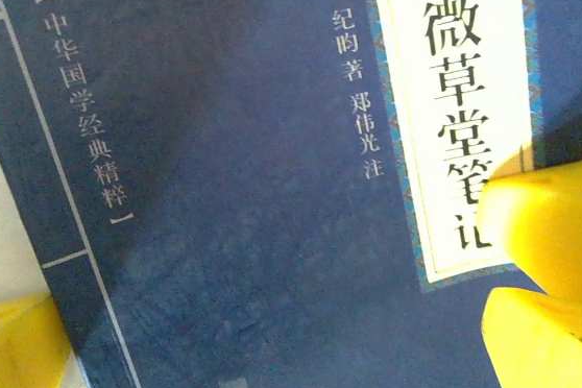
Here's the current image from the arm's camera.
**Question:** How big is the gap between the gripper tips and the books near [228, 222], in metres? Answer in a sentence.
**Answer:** The gap from the gripper tips to the books near [228, 222] is around 0.023 meters.

